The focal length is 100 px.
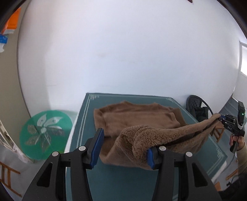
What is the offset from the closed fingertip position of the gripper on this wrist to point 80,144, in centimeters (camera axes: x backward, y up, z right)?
(-18.6, -11.4, -15.8)

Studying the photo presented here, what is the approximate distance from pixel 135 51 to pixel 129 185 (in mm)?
787

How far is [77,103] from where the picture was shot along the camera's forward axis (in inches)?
30.97

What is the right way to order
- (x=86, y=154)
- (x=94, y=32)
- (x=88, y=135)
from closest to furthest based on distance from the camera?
1. (x=86, y=154)
2. (x=88, y=135)
3. (x=94, y=32)

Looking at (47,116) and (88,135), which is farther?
(47,116)

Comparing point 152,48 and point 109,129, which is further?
point 152,48

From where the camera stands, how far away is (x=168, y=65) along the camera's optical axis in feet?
2.35

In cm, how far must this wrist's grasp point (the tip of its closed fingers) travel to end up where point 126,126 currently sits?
26.3

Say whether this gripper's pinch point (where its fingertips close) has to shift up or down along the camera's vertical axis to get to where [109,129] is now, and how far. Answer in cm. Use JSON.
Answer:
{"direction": "down", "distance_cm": 6.0}

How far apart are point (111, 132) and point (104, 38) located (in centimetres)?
64.3

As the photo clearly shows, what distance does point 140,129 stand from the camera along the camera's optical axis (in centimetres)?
10.2

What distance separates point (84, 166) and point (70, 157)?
1.5 cm

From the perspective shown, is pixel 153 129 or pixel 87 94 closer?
pixel 153 129

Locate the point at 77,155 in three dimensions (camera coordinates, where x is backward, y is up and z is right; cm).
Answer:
(-6.6, -4.2, -3.7)

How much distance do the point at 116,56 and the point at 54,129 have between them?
0.70 metres

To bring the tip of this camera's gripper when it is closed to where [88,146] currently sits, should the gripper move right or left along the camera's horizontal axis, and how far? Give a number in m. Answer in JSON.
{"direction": "left", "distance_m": 0.032}

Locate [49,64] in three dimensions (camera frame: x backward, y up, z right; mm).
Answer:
(-581, 348, -612)

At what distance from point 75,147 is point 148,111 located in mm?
415

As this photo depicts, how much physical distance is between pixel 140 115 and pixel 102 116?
0.19 meters

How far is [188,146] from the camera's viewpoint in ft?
0.34

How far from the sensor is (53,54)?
55.0 centimetres

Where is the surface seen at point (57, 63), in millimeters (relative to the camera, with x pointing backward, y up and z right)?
(-595, 343, -527)

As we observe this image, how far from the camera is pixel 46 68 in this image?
58.9cm

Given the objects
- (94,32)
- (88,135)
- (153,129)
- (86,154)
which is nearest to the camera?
(86,154)

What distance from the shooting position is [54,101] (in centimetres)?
74.1

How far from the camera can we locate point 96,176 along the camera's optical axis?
0.22m

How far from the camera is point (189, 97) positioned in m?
0.89
